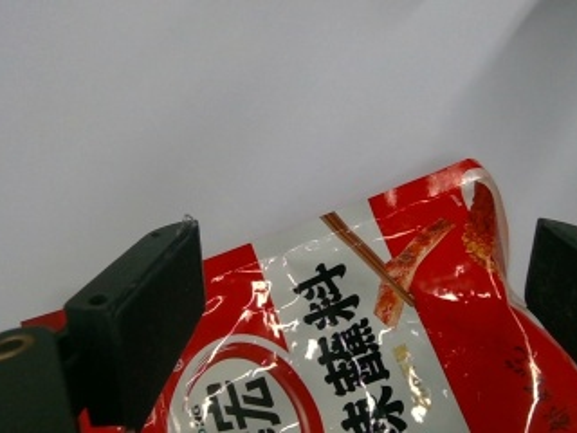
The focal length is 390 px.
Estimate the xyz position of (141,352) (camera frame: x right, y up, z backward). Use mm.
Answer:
(-26, -25, -73)

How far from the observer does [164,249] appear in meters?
0.084

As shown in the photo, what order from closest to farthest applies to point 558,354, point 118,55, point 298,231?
point 558,354 < point 298,231 < point 118,55

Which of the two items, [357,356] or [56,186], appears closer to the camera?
[357,356]

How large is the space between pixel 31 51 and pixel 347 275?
9.67 inches

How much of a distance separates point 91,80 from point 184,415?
19.8 centimetres

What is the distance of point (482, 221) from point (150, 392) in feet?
0.459

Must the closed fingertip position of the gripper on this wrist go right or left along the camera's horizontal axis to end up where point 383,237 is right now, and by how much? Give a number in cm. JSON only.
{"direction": "right", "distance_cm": 2.2}

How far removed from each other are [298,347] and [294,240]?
4.7 cm

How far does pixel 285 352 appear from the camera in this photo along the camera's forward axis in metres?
0.170

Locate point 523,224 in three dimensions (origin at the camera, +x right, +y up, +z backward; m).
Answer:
(0.113, -0.004, -0.177)

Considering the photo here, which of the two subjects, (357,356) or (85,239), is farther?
(85,239)

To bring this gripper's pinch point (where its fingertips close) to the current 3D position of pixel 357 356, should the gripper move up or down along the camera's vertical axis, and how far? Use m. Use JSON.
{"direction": "down", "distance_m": 0.051}

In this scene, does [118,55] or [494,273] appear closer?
[494,273]

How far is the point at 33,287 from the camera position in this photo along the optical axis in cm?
20.5

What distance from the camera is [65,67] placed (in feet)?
0.829

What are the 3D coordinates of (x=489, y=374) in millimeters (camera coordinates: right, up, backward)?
(76, -60, -141)

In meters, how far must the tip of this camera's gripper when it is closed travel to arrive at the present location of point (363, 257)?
0.060

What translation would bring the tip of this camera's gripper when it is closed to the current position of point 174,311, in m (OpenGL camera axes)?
(-0.044, -0.012, 0.028)

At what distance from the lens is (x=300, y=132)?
0.212 meters

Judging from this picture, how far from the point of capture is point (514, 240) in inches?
6.91

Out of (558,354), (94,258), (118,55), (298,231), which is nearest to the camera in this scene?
(558,354)

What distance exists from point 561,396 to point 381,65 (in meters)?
0.180

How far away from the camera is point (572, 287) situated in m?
0.077

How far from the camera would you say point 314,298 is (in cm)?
17.5

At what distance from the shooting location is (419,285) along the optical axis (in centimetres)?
15.7

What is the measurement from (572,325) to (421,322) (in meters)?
0.080
